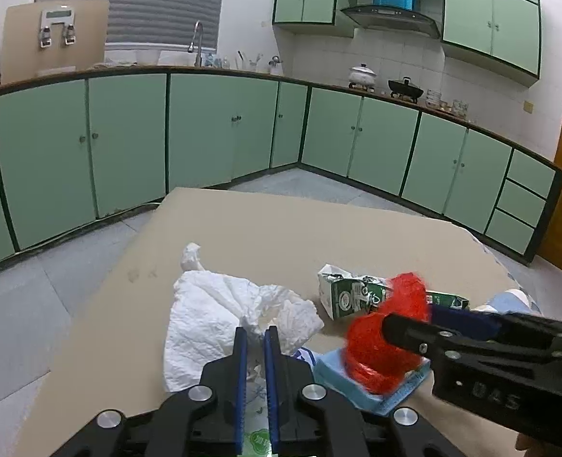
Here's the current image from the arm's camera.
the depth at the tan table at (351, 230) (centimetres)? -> About 41.9 centimetres.
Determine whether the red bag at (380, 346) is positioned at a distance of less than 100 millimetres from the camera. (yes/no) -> No.
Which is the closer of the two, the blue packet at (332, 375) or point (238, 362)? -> Point (238, 362).
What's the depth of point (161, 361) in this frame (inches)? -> About 7.3 inches.
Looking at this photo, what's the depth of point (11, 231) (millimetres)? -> About 855 millimetres.
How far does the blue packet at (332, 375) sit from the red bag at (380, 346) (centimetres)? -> About 3.3 centimetres.
